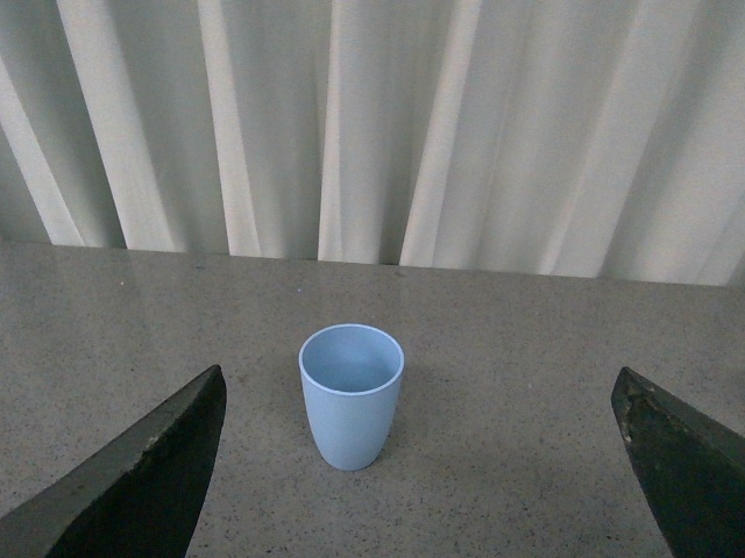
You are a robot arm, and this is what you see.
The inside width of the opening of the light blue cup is 75 mm.
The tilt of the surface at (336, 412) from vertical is 7°.
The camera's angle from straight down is 59°.
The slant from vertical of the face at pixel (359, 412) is 8°.
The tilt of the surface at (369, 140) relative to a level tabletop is 86°.
